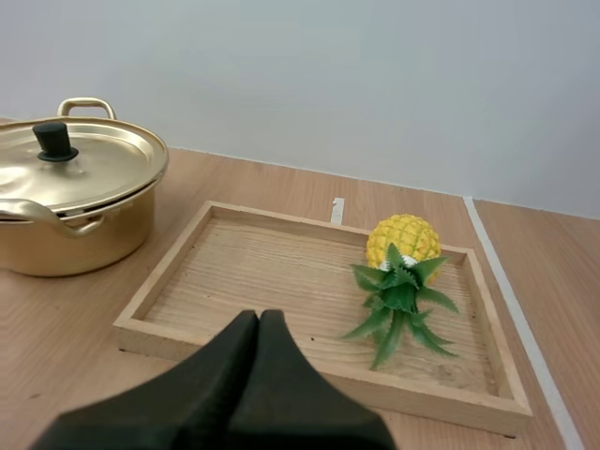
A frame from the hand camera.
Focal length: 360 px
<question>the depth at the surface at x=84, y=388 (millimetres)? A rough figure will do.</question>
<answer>It's 218 millimetres away.</answer>
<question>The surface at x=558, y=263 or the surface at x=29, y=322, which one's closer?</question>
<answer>It's the surface at x=29, y=322.</answer>
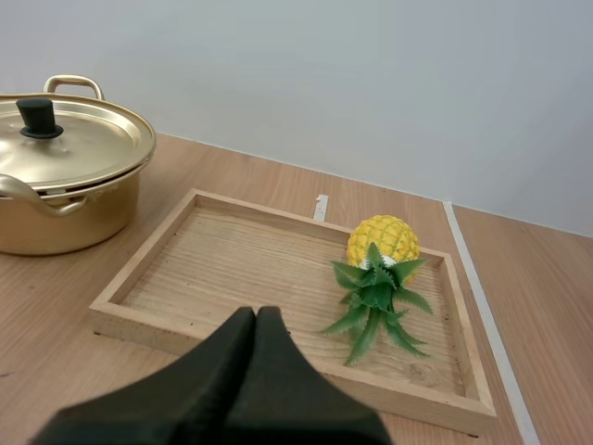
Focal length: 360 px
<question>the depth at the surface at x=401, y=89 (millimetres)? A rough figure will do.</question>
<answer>It's 410 millimetres away.</answer>
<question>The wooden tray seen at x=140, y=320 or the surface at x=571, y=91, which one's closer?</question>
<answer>It's the wooden tray seen at x=140, y=320.</answer>
